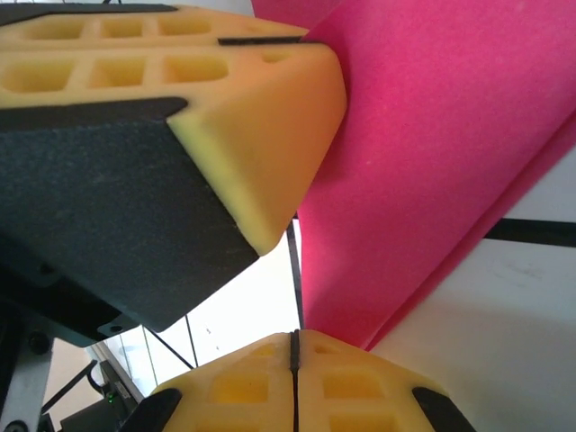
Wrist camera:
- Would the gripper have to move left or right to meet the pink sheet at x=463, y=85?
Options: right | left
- right
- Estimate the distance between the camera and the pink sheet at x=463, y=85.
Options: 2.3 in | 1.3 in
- 2.3 in
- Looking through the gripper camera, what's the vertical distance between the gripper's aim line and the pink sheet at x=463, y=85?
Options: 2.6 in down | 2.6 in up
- 2.6 in up
